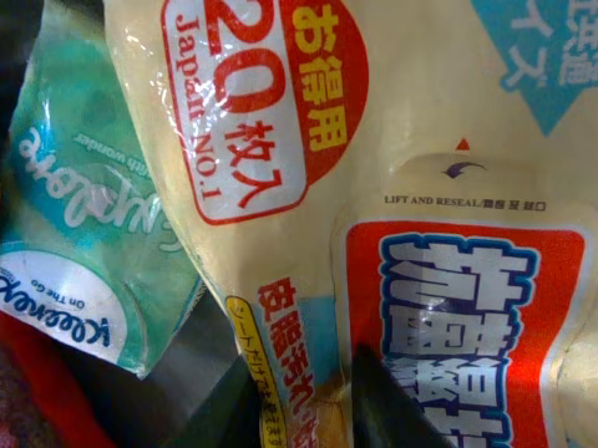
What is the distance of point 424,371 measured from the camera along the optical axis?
0.087 metres

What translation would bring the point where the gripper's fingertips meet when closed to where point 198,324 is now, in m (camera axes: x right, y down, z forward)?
(-0.031, -0.005, 0.022)

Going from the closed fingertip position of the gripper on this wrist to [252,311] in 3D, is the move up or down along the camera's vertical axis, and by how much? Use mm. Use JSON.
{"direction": "up", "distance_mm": 18}

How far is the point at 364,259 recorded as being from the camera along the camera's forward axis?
7.8 centimetres

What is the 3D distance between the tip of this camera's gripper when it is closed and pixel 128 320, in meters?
0.043

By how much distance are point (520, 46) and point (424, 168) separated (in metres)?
0.023

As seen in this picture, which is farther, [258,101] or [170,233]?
[170,233]

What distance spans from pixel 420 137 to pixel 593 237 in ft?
0.121

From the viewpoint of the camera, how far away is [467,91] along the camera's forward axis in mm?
64

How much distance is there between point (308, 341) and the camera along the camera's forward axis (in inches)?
3.11

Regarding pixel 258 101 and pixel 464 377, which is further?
pixel 464 377

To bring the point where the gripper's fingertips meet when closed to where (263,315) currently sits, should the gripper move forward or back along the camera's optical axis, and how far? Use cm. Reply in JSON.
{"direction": "back", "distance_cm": 2.2}

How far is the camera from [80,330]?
96 mm

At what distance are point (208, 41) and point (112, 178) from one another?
3.9 centimetres

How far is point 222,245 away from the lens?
70mm

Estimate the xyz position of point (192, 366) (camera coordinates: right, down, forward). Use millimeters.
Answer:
(-32, 43, 121)

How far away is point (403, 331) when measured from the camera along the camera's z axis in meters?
0.084

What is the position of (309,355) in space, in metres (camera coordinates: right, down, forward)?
(0.002, 0.026, 0.080)

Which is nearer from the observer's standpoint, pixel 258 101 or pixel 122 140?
pixel 258 101

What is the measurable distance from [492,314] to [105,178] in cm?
8.4

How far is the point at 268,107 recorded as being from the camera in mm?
64

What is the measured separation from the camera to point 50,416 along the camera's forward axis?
11.2cm

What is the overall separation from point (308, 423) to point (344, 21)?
77mm

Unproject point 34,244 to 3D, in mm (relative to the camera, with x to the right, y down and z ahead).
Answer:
(-58, 5, 90)
